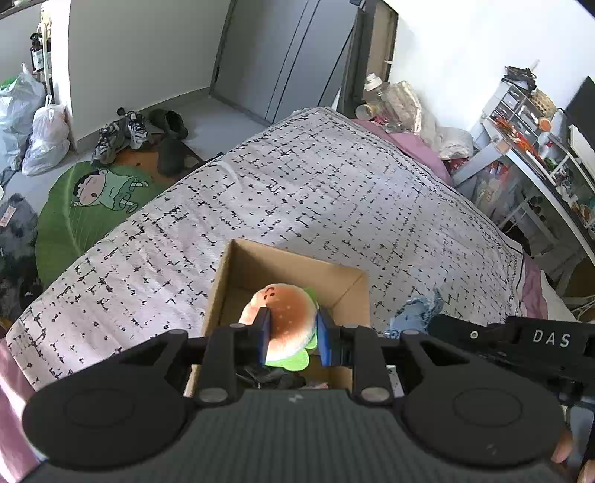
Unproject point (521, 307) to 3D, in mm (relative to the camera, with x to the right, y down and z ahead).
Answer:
(569, 150, 505)

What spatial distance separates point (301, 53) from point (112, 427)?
1.437 metres

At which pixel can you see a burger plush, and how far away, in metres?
(283,320), 0.143 metres

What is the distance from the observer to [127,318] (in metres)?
0.267

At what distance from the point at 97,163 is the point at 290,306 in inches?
45.03

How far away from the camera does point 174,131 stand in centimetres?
111.4

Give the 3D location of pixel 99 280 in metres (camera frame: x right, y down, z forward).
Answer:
(-0.233, 0.039, 0.271)

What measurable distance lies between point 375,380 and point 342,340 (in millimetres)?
36

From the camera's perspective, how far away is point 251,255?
0.287 meters

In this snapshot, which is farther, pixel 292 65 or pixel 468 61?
pixel 292 65

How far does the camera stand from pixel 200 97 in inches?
55.86

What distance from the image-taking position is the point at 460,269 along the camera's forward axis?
1.566ft

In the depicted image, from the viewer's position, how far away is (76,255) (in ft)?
2.259

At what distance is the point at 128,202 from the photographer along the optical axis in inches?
34.05

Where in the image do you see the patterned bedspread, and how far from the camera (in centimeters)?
[316, 186], 49.9 centimeters

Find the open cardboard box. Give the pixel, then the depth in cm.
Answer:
[238, 271], 30.7 cm

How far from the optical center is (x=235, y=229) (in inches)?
15.49

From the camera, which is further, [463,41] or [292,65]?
[292,65]

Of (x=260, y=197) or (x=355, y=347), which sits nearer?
(x=355, y=347)

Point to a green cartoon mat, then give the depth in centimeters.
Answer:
[93, 201], 81.4 centimeters

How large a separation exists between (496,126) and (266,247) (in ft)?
2.811
